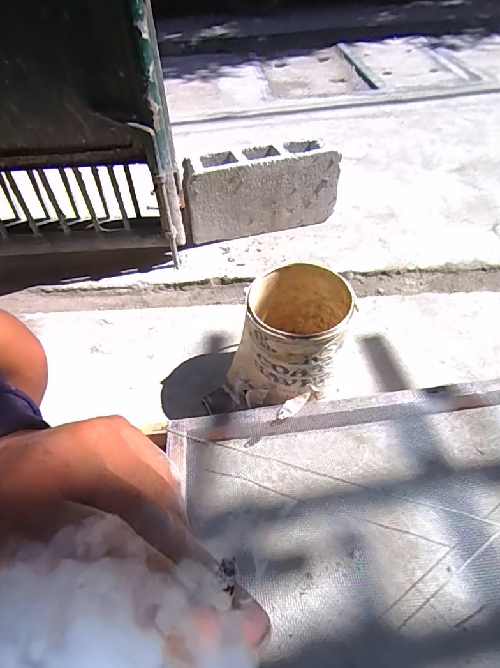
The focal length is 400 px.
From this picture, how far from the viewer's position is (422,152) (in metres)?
1.363

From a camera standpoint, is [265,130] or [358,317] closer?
[358,317]

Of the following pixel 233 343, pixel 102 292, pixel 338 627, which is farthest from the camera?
pixel 102 292

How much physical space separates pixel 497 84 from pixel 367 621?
2.125 meters

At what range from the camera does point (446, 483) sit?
0.611 meters

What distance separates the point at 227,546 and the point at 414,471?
0.308 metres

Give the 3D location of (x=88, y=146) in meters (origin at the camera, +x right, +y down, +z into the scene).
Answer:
(-0.338, -0.391, 0.838)

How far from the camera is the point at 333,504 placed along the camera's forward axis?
602 mm

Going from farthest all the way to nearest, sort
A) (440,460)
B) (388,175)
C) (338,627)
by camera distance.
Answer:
(388,175) → (440,460) → (338,627)

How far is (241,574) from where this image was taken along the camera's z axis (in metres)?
0.540

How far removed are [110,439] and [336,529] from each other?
500mm

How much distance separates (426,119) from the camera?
1.574 metres

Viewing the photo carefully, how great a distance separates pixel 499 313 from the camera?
85.7 cm

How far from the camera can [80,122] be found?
2.619 ft

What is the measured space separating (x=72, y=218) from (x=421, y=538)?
1001mm

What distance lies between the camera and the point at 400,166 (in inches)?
52.00

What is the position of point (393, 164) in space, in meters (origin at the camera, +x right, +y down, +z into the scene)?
(0.475, -0.562, 1.332)

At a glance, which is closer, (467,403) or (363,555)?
(363,555)

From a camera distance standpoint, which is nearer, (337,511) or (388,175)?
(337,511)

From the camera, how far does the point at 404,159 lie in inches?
53.17

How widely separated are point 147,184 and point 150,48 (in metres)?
0.273

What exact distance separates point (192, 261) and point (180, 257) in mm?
34

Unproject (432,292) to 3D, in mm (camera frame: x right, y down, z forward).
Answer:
(414, -94, 913)
